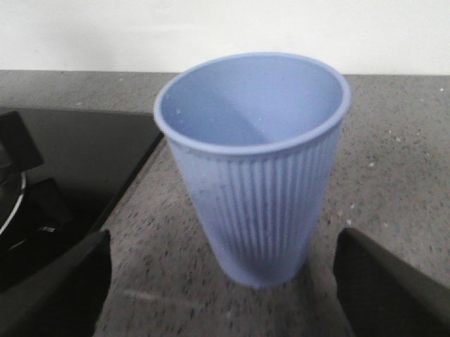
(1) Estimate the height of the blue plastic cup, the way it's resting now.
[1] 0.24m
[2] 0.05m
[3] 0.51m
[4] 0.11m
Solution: 4
